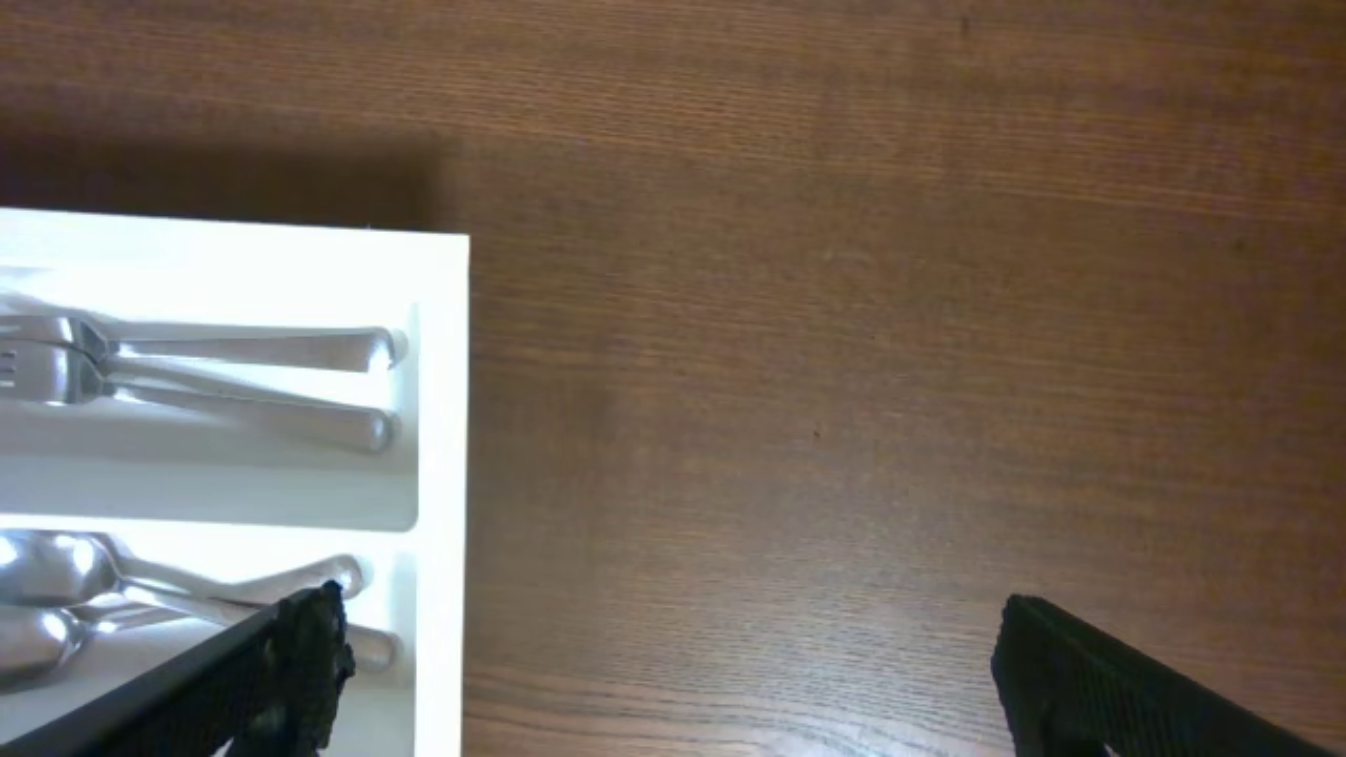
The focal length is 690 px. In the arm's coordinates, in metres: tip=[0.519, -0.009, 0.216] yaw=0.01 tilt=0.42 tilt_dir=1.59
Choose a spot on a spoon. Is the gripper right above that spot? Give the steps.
Spoon: pixel (45, 633)
Going straight down, the gripper lands at: (669, 450)
Offset right in the image ≈ -0.278 m
Offset up in the image ≈ -0.084 m
Image right, in the arm's axes = (cos(yaw), sin(yaw)) = (cos(0.01), sin(0.01)) = (1.000, 0.010)
Image up, in the arm's axes = (-sin(yaw), cos(yaw)) = (-0.010, 1.000)
Move = offset right · image right + offset up · image up = -0.278 · (1.000, 0.010) + (-0.084) · (-0.010, 1.000) = (-0.277, -0.087) m
New position = tip + move = (0.519, -0.009) + (-0.277, -0.087) = (0.242, -0.096) m
Distance to move = √((-0.277)² + (-0.087)²) = 0.290 m
Lined up (within 0.02 m)? 0.290 ≥ 0.02, so no
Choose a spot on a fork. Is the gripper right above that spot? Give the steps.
Fork: pixel (49, 375)
Going straight down, the gripper lands at: (669, 450)
Offset right in the image ≈ -0.272 m
Offset up in the image ≈ 0.031 m
Image right, in the arm's axes = (cos(yaw), sin(yaw)) = (cos(0.01), sin(0.01)) = (1.000, 0.010)
Image up, in the arm's axes = (-sin(yaw), cos(yaw)) = (-0.010, 1.000)
Move = offset right · image right + offset up · image up = -0.272 · (1.000, 0.010) + 0.031 · (-0.010, 1.000) = (-0.272, 0.028) m
New position = tip + move = (0.519, -0.009) + (-0.272, 0.028) = (0.247, 0.019) m
Distance to move = √((-0.272)² + 0.028²) = 0.273 m
Lined up (within 0.02 m)? 0.273 ≥ 0.02, so no
